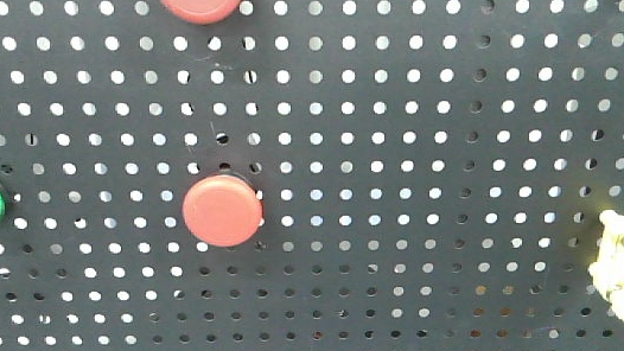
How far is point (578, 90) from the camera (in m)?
0.287
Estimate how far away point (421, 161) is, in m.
0.301
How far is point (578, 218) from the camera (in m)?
0.320
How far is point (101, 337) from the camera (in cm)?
35.0
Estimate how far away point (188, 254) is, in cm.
32.4
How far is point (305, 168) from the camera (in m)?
0.303
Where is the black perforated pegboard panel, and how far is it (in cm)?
(434, 132), 29.4 cm
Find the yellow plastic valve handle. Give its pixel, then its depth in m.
(618, 275), 0.300 m
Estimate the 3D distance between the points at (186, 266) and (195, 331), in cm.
4.5
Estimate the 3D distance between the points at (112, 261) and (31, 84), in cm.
10.2
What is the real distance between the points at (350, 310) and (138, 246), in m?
0.126
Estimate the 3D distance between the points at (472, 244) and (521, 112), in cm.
7.7
